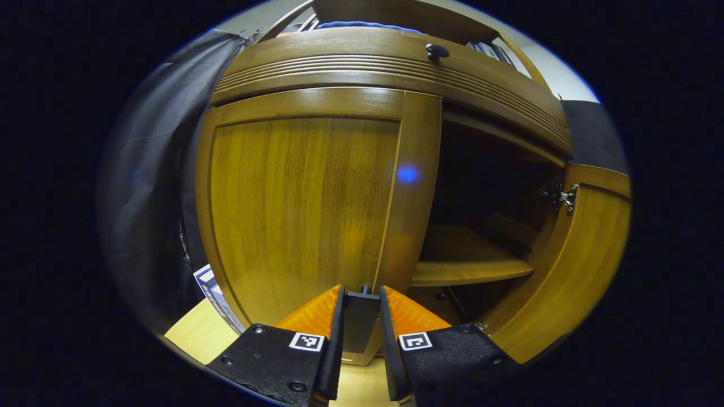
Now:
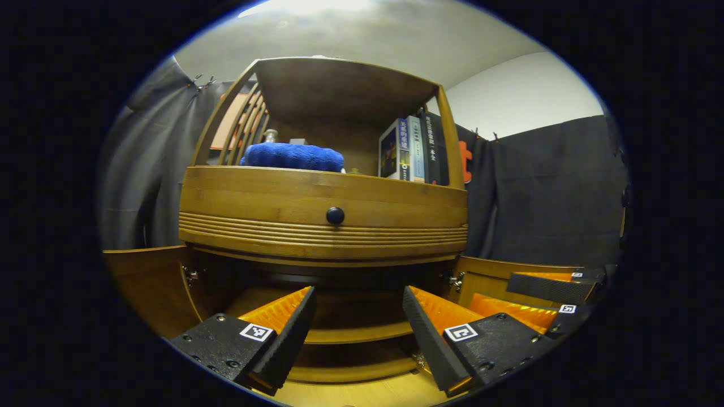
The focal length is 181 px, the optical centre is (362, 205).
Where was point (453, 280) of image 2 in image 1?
[564, 197]
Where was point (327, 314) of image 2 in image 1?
hidden
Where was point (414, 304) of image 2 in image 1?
on the gripper
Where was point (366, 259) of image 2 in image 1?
[481, 117]
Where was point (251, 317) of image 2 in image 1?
on the gripper
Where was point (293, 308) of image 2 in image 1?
on the gripper
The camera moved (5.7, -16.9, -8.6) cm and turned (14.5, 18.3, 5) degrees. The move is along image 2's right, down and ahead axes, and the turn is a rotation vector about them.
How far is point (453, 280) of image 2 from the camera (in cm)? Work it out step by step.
Same point in image 1: (564, 197)
Lens distortion: too large to triangulate
Depth by eye ≈ 31.7 cm
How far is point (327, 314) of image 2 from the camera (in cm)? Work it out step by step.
Same point in image 1: hidden, so can't triangulate
Depth by eye ≈ 39.0 cm
